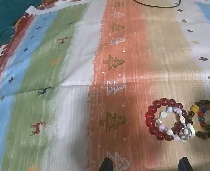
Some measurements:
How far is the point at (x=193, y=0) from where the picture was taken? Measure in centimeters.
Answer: 50.2 cm.
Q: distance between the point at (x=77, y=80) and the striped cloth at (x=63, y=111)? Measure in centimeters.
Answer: Around 6.9 cm, point to point.
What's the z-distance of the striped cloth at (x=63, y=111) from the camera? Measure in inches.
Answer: It's about 11.0 in away.
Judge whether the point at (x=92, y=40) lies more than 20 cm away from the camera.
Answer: Yes
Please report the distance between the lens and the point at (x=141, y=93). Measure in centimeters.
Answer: It's 27.5 cm away.
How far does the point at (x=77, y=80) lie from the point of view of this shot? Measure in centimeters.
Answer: The camera is 31.6 cm from the point at (x=77, y=80).
